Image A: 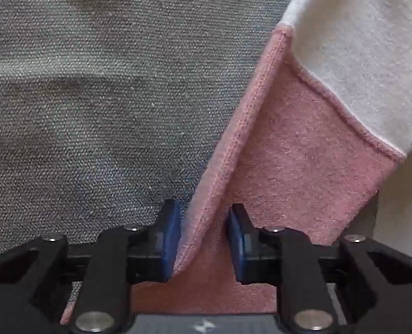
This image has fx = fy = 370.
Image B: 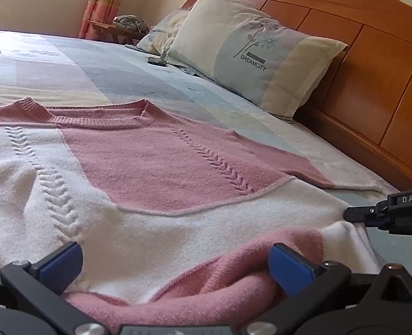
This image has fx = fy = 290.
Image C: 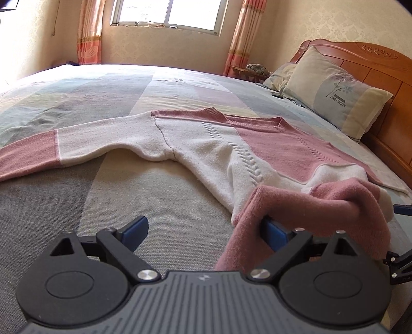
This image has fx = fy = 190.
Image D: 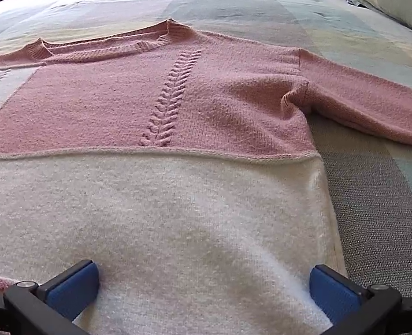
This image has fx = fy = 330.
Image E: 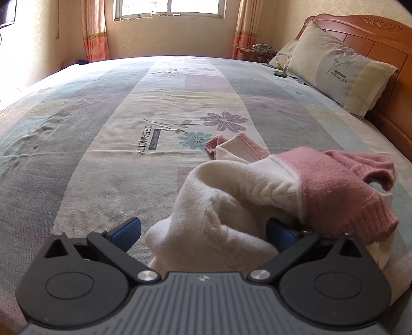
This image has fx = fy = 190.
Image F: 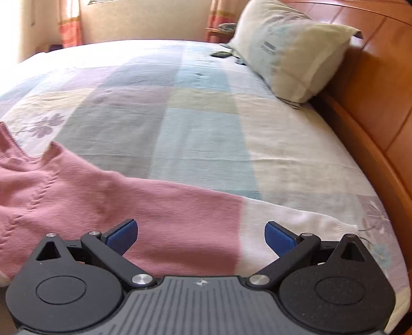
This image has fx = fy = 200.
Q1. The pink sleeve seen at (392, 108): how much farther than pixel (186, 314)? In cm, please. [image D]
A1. 14.8 cm more distance.

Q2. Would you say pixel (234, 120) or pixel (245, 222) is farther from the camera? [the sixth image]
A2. Pixel (234, 120) sits farther back.

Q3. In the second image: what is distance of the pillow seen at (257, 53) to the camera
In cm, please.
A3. That's 93.6 cm.

